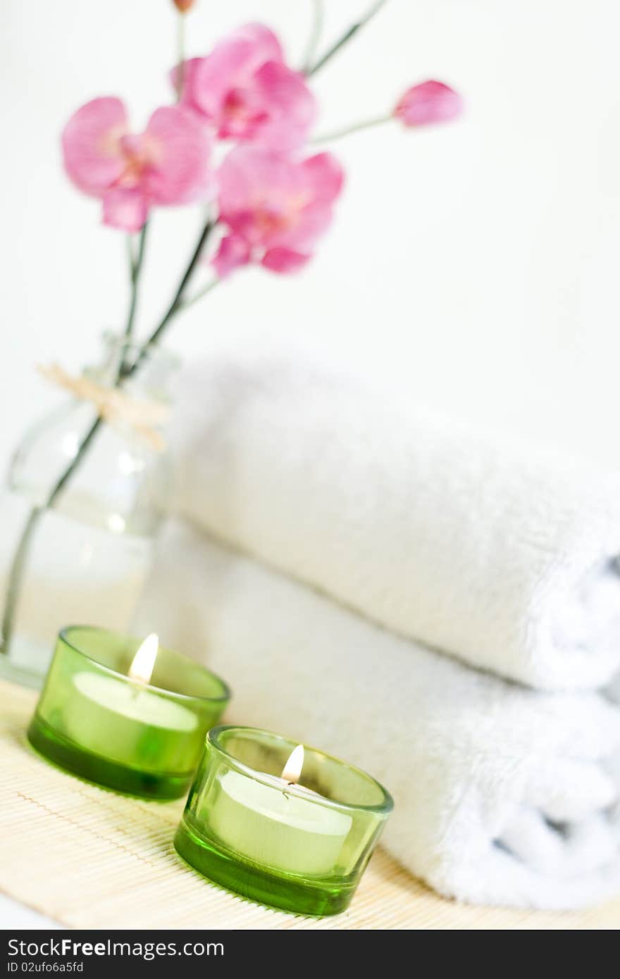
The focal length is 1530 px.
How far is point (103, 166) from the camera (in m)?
0.54
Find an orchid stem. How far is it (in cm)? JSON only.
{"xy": [134, 284], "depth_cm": 56.4}
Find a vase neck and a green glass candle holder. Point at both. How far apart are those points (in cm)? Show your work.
Vase neck: at (146, 370), depth ≈ 59.9 cm
Green glass candle holder: at (280, 821), depth ≈ 45.8 cm
Gap in the image plane ≈ 15.7 cm
Depth gap = 59.9 - 45.8 = 14.1 cm
Distance = √(gap in the image plane² + depth gap²) = √(15.7² + 14.1²) = 21.1 cm
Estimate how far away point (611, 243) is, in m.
0.69
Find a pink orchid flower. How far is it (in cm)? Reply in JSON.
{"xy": [135, 160], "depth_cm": 53.6}
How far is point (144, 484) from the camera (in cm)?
60.1
